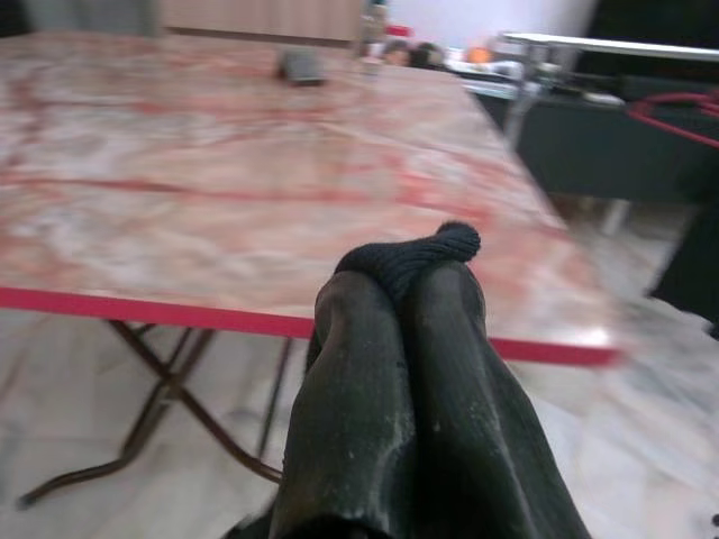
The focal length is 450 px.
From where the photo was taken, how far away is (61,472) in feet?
2.856

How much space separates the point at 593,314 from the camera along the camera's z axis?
0.303m

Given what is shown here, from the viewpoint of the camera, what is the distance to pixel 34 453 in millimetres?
897

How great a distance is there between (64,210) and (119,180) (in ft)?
0.208

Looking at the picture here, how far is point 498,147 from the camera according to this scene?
576mm

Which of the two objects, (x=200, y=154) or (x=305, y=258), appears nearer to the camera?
(x=305, y=258)

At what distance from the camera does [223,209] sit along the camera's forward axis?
0.385m

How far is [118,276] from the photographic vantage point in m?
0.303

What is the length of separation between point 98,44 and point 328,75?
0.496 m

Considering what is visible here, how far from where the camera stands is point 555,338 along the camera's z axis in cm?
28.5

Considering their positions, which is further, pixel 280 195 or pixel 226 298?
pixel 280 195

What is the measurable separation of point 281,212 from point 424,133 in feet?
0.950

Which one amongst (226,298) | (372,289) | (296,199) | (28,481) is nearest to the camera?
(372,289)

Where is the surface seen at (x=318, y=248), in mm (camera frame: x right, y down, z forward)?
(-30, -17, 347)

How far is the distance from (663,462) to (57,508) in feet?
4.103

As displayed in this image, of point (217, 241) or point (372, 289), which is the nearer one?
point (372, 289)

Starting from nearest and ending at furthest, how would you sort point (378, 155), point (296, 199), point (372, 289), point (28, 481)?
point (372, 289) < point (296, 199) < point (378, 155) < point (28, 481)

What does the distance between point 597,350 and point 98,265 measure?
33.4 cm

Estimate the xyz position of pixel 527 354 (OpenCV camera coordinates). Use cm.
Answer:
(10.7, 5.3, 28.7)

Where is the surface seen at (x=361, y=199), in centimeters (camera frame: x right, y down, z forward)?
(0.3, -6.6, 41.9)

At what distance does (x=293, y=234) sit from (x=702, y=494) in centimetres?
110.7

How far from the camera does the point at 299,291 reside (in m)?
0.304

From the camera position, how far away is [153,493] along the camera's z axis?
851 mm
